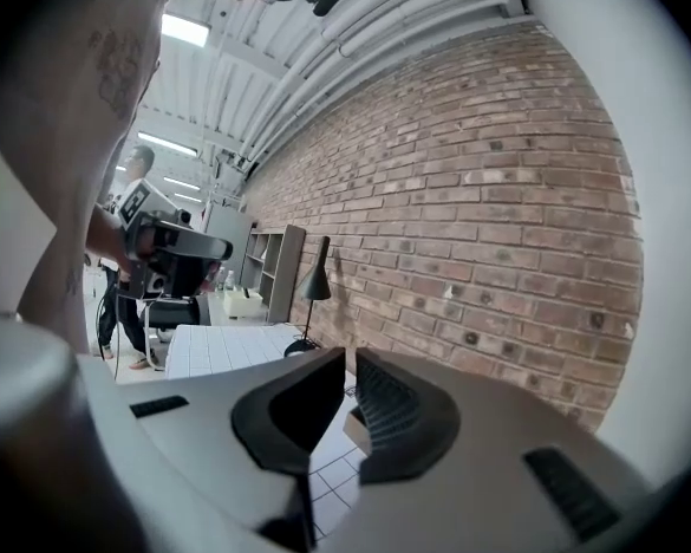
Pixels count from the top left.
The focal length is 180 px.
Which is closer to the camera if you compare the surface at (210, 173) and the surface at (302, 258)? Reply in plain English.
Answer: Of the surface at (210, 173) and the surface at (302, 258), the shallower in depth is the surface at (302, 258).
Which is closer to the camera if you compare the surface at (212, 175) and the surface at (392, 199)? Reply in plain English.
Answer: Of the surface at (212, 175) and the surface at (392, 199), the shallower in depth is the surface at (392, 199).
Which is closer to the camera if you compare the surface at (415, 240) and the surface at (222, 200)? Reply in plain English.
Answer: Of the surface at (415, 240) and the surface at (222, 200), the shallower in depth is the surface at (415, 240).
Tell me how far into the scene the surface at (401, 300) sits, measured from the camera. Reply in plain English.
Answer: In this image, the depth of the surface at (401, 300) is roughly 58.6 cm.
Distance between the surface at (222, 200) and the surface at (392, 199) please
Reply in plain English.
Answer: The Euclidean distance from the surface at (222, 200) to the surface at (392, 199) measures 322.4 cm.
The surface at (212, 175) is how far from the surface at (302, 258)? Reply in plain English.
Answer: The surface at (212, 175) lies at a distance from the surface at (302, 258) of about 476.5 cm.
